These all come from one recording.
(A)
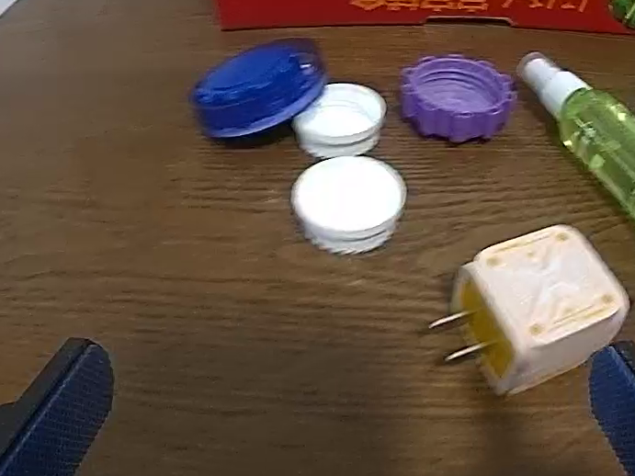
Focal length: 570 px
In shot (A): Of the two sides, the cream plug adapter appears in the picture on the right.
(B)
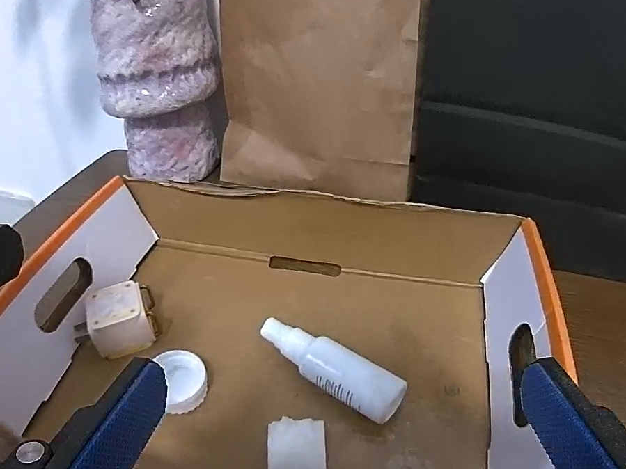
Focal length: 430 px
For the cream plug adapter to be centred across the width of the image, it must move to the right.
